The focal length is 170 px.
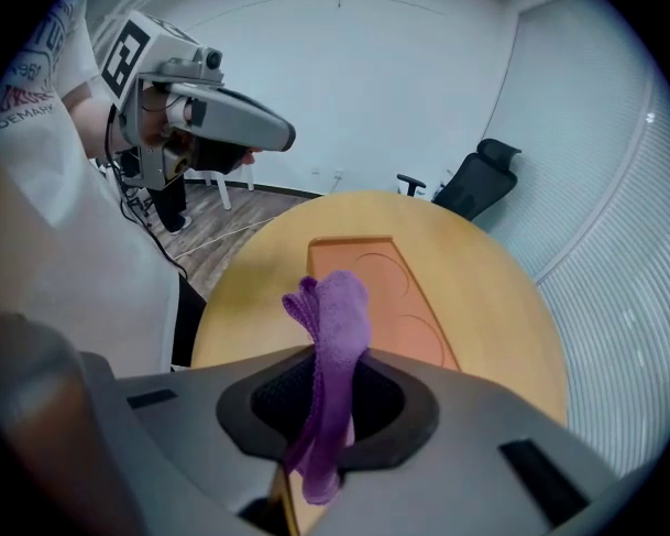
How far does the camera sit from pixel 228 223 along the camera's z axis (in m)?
1.532

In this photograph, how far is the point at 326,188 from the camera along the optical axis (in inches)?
74.74

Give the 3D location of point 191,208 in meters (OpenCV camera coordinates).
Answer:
(-1.789, -0.737, 1.637)

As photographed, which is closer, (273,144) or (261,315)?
(273,144)

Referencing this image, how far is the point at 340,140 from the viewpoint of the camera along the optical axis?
1.443m

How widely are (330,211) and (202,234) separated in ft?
5.278

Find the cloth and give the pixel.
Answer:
(336, 317)

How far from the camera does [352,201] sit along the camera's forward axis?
498 millimetres

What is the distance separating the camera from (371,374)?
2.91 inches

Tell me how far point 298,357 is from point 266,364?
18 millimetres

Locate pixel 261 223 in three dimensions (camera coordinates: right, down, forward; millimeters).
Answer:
(-755, -450, 1595)

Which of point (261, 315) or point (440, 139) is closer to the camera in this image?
point (261, 315)

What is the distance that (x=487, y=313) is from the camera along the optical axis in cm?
30.2

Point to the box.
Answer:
(371, 286)

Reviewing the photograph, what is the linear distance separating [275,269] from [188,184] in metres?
3.173

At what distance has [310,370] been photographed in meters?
0.087

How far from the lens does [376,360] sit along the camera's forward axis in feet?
0.266

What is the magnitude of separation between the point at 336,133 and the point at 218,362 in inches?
75.49

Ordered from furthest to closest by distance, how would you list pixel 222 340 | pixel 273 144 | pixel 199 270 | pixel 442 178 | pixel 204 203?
pixel 204 203
pixel 442 178
pixel 199 270
pixel 222 340
pixel 273 144
